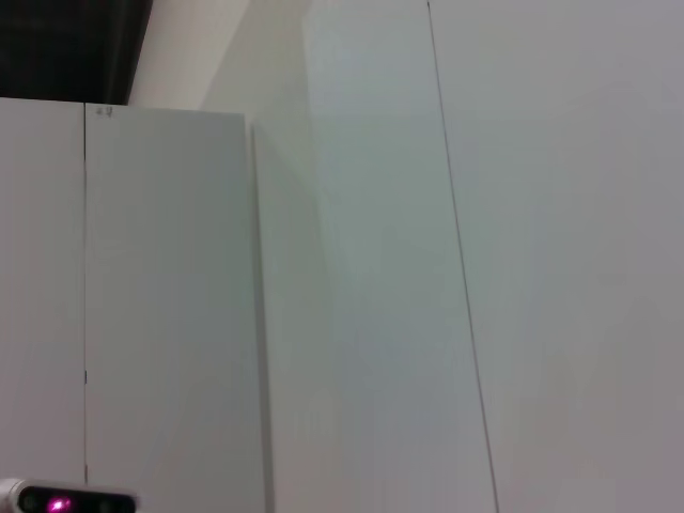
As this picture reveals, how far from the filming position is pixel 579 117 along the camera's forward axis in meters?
0.548

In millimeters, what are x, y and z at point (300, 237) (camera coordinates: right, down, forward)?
(-81, -35, 1085)

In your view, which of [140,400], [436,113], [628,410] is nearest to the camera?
[628,410]

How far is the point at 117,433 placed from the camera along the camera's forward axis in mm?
1181

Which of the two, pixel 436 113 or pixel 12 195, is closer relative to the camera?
pixel 436 113

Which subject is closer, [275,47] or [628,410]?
[628,410]

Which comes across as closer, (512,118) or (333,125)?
(512,118)

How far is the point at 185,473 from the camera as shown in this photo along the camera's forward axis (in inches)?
46.92

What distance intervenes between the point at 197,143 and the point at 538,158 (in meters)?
0.915

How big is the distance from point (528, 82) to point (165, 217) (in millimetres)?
876

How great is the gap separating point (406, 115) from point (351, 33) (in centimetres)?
21.3

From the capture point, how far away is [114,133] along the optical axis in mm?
1313

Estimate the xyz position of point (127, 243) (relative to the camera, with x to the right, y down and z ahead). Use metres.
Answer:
(-0.430, -0.030, 1.263)

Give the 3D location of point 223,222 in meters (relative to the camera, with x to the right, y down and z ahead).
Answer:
(-0.255, -0.073, 1.319)

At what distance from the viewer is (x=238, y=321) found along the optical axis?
1.276 m

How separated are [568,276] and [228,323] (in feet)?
2.752

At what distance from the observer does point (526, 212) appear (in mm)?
600

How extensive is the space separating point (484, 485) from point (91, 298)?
858 mm

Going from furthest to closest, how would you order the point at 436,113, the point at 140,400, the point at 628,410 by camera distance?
the point at 140,400 → the point at 436,113 → the point at 628,410

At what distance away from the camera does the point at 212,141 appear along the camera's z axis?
1359 millimetres

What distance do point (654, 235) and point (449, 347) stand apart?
0.272 m

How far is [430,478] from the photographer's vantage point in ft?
2.387

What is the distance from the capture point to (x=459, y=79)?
2.290ft
